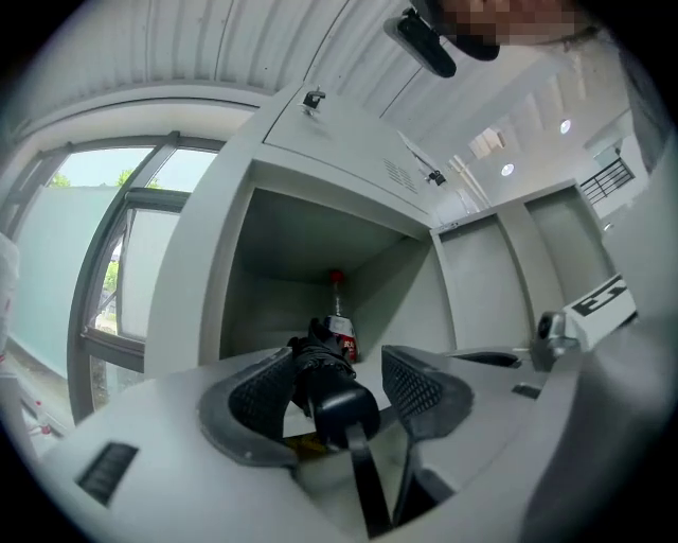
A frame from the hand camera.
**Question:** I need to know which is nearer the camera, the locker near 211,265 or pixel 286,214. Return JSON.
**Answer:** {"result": "locker near 211,265"}

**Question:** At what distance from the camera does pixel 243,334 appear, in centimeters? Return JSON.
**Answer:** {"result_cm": 37.0}

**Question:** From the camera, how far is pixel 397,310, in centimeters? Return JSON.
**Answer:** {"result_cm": 27.9}

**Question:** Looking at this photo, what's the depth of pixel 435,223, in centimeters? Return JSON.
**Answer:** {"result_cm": 23.3}

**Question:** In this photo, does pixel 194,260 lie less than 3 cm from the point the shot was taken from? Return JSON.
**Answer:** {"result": false}

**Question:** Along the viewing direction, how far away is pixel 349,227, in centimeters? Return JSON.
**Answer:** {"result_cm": 25.9}

